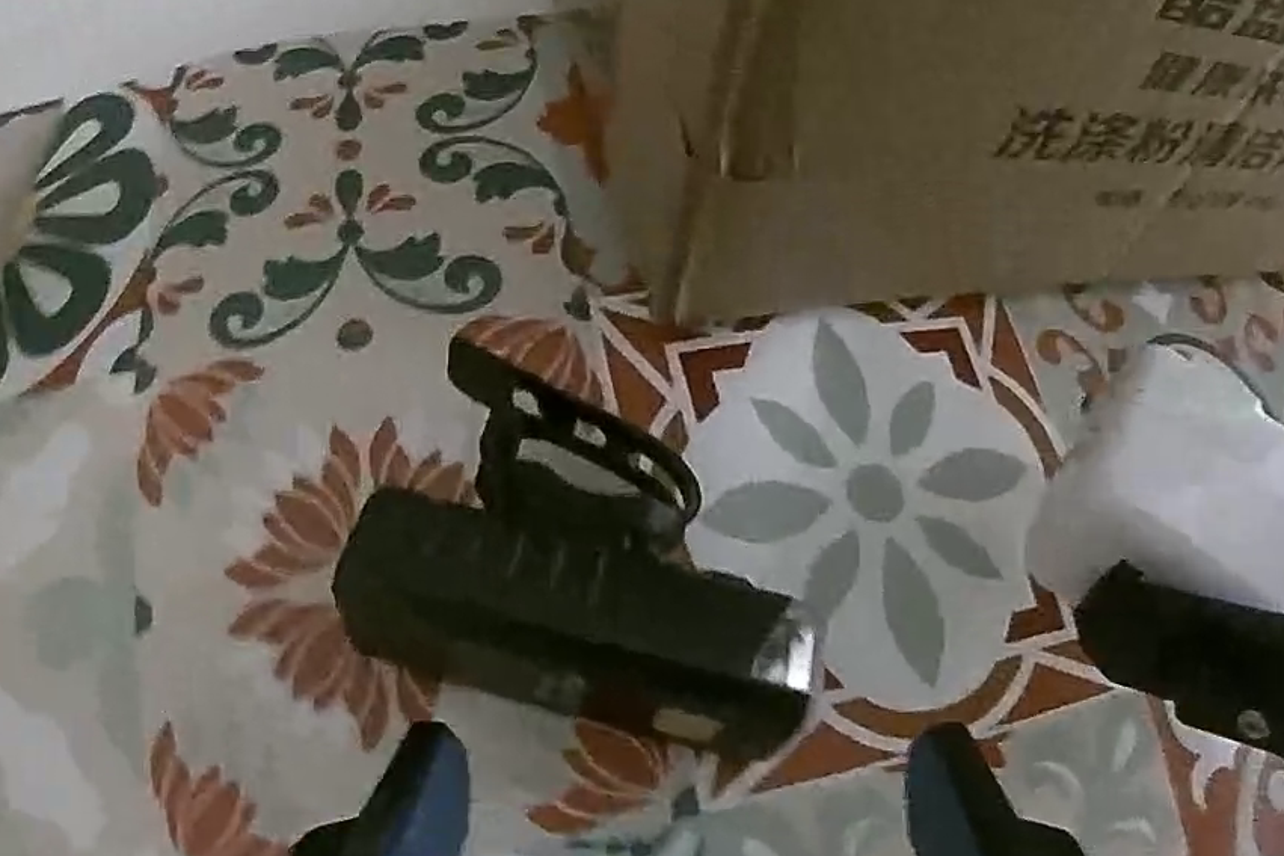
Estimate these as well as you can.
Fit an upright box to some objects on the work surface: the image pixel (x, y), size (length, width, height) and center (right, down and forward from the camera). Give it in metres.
- black handheld device: [568, 588]; [0.067, 0.049, 0.030]; [-0.007, 0.022, 0.143] m

